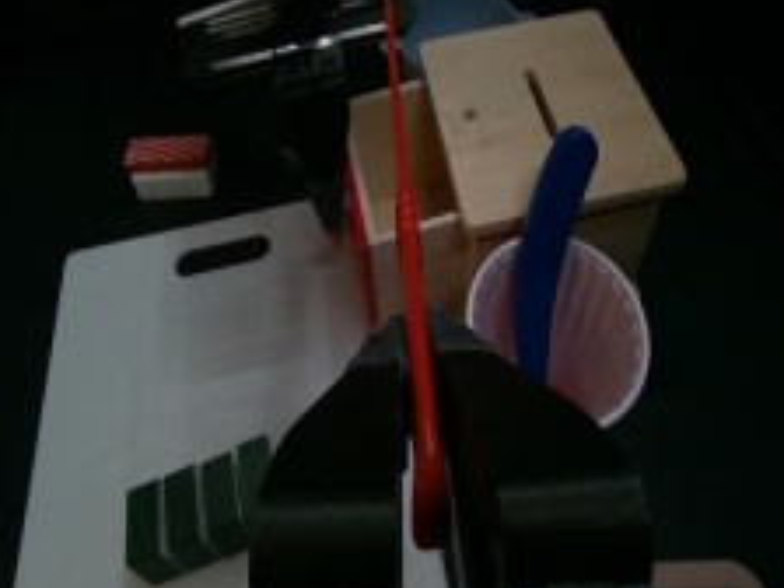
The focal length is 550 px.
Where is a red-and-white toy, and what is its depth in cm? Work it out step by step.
Position in the image: (169, 159)
Opposite edges: (128, 171), (208, 166)
Span in the image = sqrt((208 - 128)^2 + (171 - 166)^2) = 80 px
Actual span ≈ 7.3 cm
Distance = focal length * actual span / span in the image = 550 * 7.3 / 80 = 50.2 cm
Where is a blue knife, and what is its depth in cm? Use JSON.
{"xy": [561, 204], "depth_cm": 31.3}
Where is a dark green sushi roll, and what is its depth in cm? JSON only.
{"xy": [201, 512], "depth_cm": 33.4}
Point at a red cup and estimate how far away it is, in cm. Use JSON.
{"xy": [554, 337], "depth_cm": 36.2}
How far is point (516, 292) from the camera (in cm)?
33.3
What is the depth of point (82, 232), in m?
0.496
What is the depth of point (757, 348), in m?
0.412
